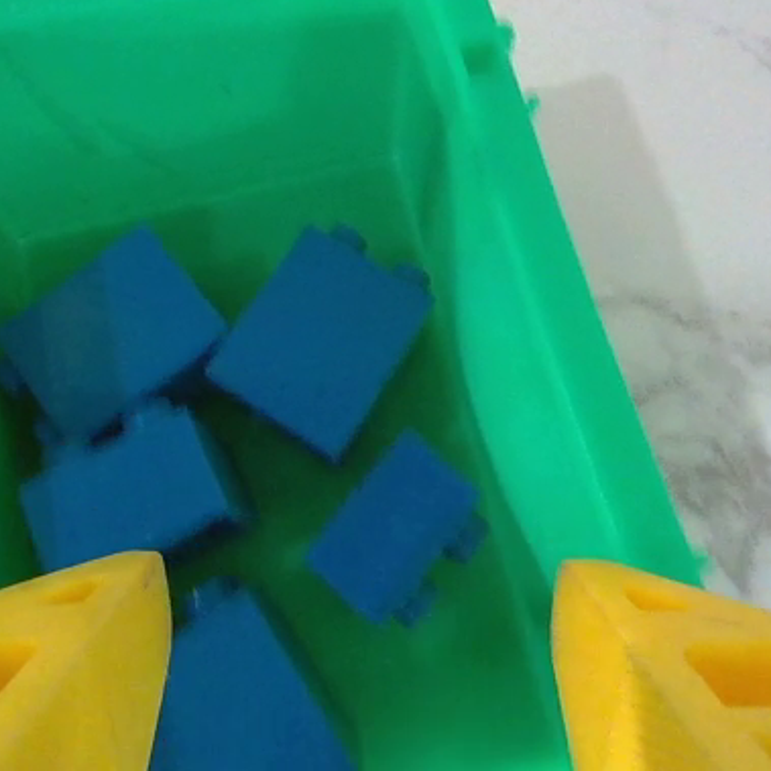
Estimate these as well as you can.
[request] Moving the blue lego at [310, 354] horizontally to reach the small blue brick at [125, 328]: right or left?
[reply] left
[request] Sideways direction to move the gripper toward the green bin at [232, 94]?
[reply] left
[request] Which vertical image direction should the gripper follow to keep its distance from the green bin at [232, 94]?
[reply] down
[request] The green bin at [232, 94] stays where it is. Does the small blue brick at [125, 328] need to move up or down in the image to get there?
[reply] up
